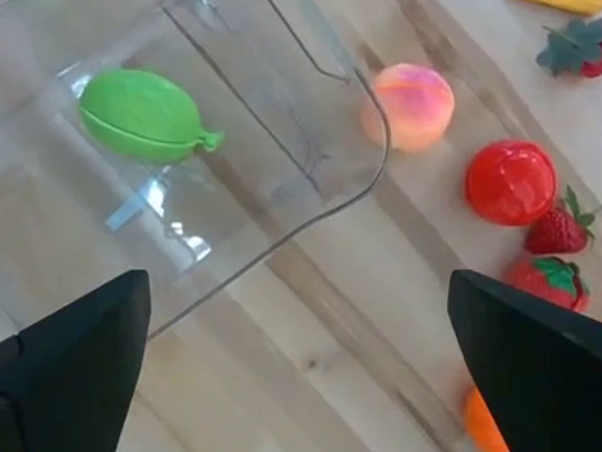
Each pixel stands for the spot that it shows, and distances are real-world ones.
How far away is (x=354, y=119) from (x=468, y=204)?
0.096 m

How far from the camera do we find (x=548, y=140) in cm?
34.7

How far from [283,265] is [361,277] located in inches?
2.08

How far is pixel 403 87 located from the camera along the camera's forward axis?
289 mm

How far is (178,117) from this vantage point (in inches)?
10.25

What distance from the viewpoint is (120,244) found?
1.028 ft

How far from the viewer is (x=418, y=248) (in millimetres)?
341

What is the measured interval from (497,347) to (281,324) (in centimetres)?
24.6

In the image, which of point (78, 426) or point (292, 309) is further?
point (292, 309)

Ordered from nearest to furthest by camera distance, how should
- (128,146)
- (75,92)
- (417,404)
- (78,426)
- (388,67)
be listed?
(78,426) < (128,146) < (75,92) < (388,67) < (417,404)

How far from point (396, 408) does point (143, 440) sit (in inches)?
6.72

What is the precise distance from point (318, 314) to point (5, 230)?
0.209 m

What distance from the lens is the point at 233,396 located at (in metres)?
0.332

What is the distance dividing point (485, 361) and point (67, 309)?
77mm

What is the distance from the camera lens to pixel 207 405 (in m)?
0.330

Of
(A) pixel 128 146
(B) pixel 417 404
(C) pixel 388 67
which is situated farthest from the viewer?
(B) pixel 417 404

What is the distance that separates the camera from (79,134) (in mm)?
304

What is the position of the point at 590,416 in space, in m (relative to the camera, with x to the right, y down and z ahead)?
(0.042, 0.027, 0.075)

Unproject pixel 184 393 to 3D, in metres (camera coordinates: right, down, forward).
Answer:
(-0.077, 0.110, 0.327)

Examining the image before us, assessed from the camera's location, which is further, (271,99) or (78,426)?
(271,99)

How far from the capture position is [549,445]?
8.4 cm

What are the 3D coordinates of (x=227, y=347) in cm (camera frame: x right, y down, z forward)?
(-4.9, 8.0, 32.9)
